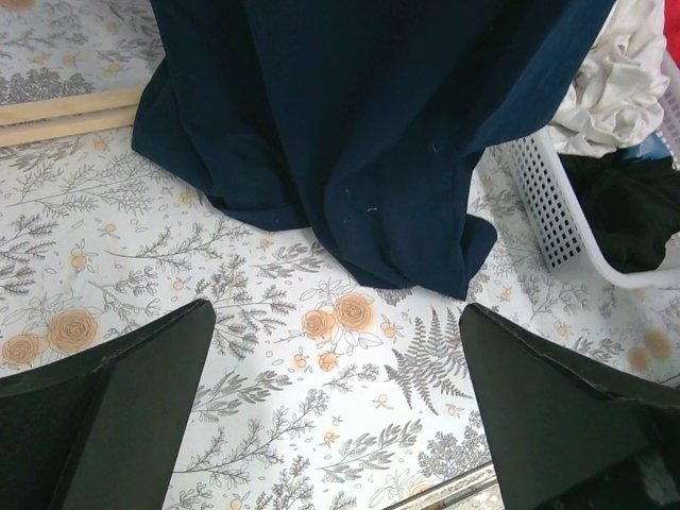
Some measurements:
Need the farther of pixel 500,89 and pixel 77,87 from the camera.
pixel 77,87
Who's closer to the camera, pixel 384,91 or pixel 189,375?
pixel 189,375
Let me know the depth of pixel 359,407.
around 16 inches
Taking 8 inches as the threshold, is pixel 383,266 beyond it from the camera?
yes
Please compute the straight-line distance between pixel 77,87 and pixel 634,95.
around 25 inches
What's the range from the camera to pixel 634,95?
around 19 inches
